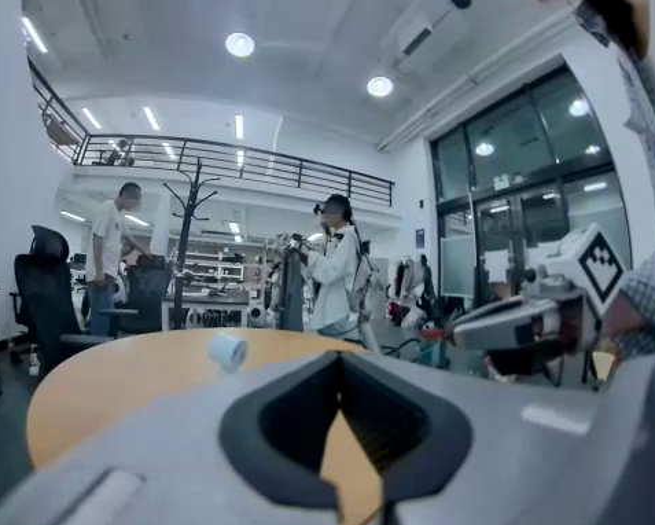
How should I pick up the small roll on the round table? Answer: Grip it gently by its sides
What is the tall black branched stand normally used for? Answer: Hanging coats and bags
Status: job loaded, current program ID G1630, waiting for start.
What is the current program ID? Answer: G1630
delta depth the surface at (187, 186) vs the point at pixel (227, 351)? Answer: 3.01 m
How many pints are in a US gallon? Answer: 8 pints
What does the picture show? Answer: A gripper's view of a round wooden table with a small pale roll on it, in a high-ceilinged workspace with people, office chairs and a coat stand.
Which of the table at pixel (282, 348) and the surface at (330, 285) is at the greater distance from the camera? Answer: the surface at (330, 285)
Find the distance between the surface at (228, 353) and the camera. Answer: 0.40 m
